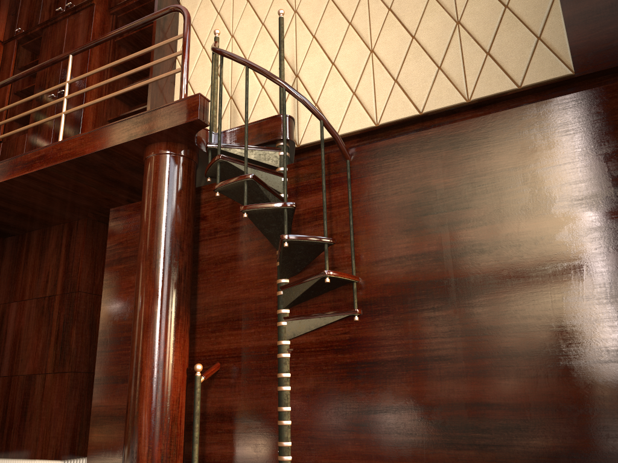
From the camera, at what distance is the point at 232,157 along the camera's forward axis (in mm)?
2898

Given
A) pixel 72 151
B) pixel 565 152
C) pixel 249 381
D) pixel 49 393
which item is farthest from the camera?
pixel 49 393

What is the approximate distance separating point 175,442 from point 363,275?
1278 millimetres

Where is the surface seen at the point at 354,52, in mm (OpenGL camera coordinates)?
(327, 1287, -3836)

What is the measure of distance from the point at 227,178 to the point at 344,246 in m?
0.79

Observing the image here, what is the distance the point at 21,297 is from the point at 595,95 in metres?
4.40

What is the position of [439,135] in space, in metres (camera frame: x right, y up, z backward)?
(0.67, 0.49, -2.74)

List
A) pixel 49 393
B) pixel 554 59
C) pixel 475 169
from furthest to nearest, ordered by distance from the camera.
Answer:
pixel 49 393, pixel 554 59, pixel 475 169

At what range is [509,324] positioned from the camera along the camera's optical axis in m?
2.36

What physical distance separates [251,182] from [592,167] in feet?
5.22

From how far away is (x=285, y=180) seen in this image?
2682 mm

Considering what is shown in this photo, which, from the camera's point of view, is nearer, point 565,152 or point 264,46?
point 565,152

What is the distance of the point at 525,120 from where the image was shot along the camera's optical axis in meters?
2.56

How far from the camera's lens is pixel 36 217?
4.34 m

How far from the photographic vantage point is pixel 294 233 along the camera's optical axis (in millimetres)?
3005

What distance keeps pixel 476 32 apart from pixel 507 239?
164cm

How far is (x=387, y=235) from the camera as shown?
8.98ft

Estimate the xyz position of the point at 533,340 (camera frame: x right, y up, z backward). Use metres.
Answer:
(0.96, -0.47, -2.29)

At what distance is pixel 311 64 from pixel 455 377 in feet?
8.41

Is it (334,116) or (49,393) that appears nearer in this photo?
(334,116)

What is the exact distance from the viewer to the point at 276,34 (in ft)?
13.9

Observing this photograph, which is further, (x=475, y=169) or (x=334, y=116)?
(x=334, y=116)

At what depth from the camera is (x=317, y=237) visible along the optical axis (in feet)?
8.58
